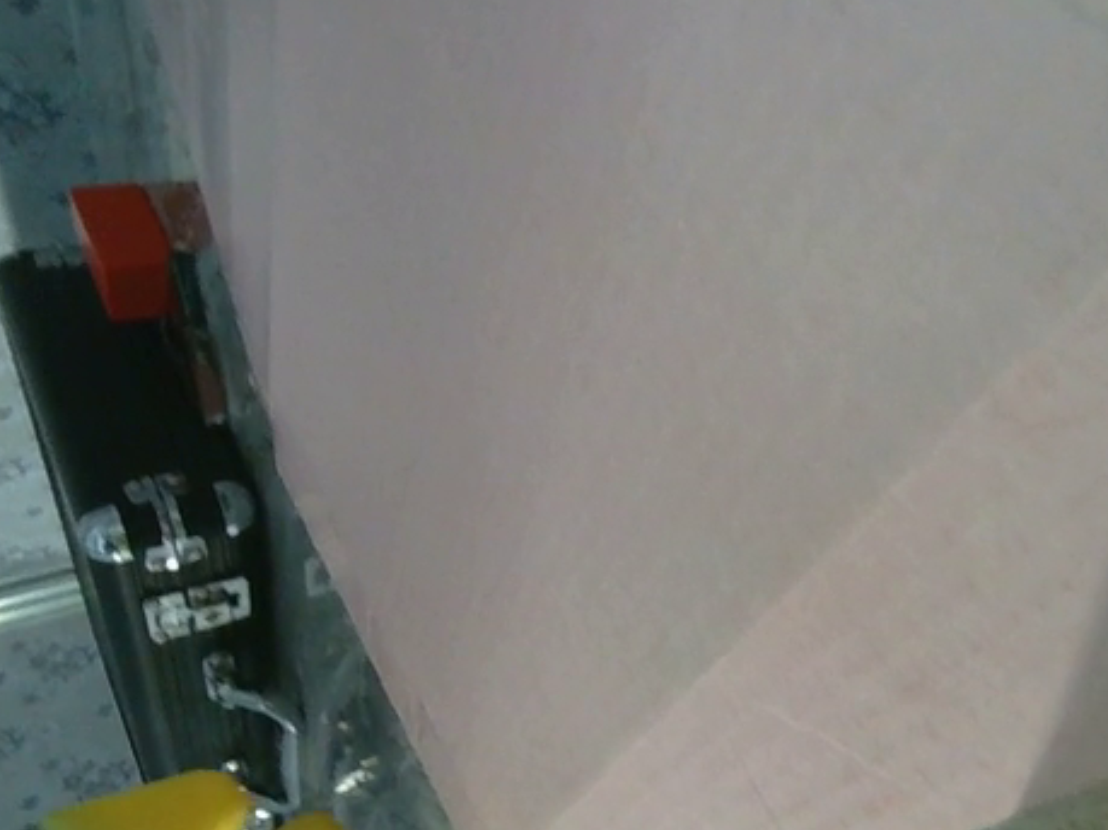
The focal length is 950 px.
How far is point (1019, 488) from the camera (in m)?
0.089
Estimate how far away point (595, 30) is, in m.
0.122
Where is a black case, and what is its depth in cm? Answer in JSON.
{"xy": [155, 491], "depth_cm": 36.6}
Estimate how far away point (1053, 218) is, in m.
0.080
